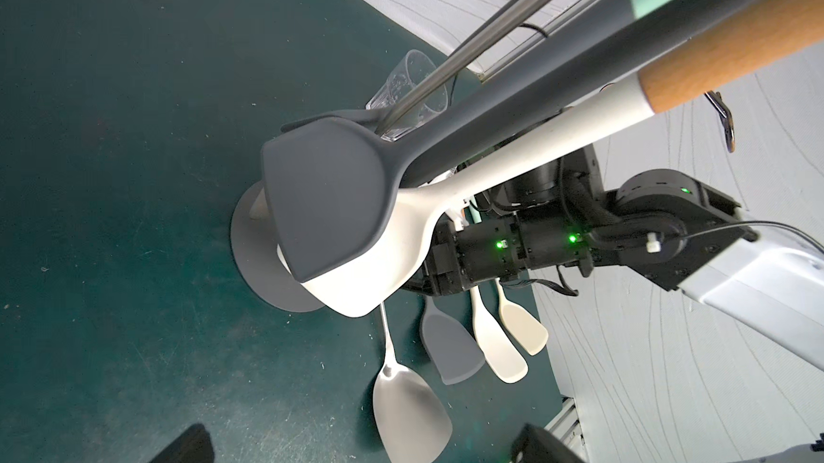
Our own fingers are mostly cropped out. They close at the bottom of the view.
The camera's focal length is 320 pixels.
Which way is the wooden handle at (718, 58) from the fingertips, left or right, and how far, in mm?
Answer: right 111 mm
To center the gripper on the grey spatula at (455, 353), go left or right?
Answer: right
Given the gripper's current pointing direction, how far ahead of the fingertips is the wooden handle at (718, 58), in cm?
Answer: 5.5 cm
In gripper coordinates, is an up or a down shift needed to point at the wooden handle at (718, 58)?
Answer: up
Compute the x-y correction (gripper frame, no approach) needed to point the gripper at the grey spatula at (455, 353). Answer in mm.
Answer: right 118 mm / down 201 mm
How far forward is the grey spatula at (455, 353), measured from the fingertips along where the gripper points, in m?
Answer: 0.263 m
